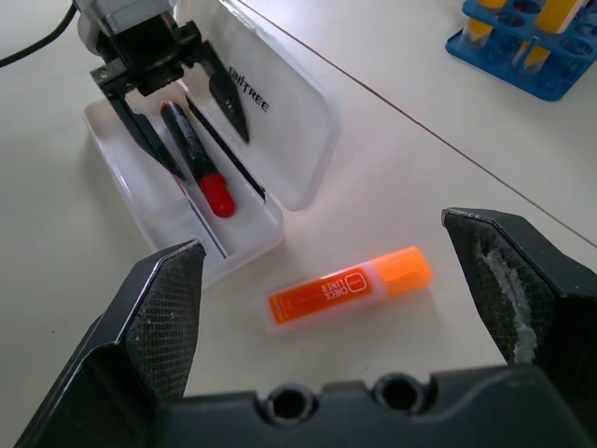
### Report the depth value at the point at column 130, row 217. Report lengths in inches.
10 inches

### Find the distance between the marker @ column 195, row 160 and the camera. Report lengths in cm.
27 centimeters

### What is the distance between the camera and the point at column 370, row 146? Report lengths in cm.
33 centimeters

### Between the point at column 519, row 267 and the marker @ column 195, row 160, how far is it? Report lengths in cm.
24 centimeters

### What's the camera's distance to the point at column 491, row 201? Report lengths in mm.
306 millimeters

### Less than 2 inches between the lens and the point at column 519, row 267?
No

